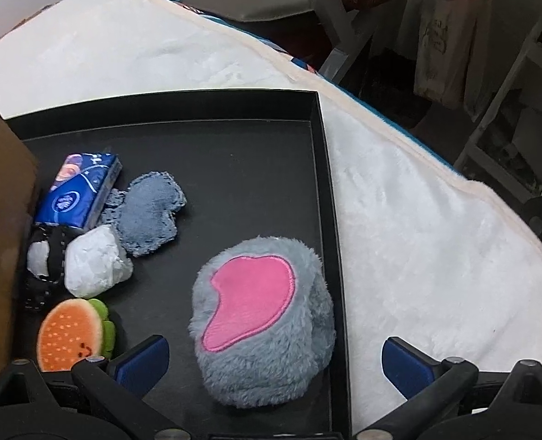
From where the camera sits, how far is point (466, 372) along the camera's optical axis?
0.08 m

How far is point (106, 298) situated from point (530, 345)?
0.29 metres

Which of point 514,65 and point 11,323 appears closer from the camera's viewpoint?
point 11,323

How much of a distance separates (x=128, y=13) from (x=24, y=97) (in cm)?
20.3

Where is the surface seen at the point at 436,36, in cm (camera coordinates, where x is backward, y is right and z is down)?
(-45.3, 26.3, -30.5)

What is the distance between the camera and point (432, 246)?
217 mm

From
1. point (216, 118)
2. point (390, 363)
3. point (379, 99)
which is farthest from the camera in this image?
point (379, 99)

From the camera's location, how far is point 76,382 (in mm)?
77

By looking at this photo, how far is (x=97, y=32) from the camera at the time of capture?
0.40 metres

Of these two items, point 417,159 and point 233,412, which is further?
point 417,159

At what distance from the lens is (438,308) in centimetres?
19.4

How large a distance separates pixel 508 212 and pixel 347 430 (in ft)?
0.67

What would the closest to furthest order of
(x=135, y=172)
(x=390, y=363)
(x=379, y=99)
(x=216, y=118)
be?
(x=390, y=363) < (x=135, y=172) < (x=216, y=118) < (x=379, y=99)

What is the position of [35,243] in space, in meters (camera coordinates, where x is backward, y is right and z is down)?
(-0.196, -0.161, 0.012)

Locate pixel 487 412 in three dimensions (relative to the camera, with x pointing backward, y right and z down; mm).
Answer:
(-57, 50, 42)

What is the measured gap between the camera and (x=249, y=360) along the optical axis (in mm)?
126

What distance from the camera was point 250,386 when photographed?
129 millimetres

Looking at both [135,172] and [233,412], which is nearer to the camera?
[233,412]

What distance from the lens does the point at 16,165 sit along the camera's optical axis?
195 mm

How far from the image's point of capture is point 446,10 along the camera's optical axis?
413mm

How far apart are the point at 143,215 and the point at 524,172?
61.4cm

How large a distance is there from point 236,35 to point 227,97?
0.14 m

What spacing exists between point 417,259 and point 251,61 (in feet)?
0.81
